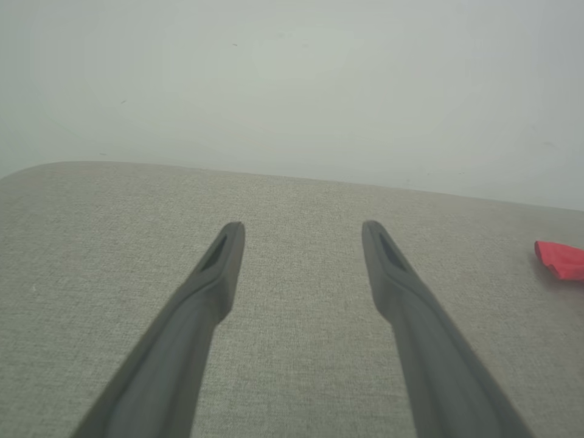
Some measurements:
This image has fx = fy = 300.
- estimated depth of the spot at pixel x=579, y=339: 0.227 m.
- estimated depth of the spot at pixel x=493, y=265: 0.298 m.
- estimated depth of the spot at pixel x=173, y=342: 0.068 m.
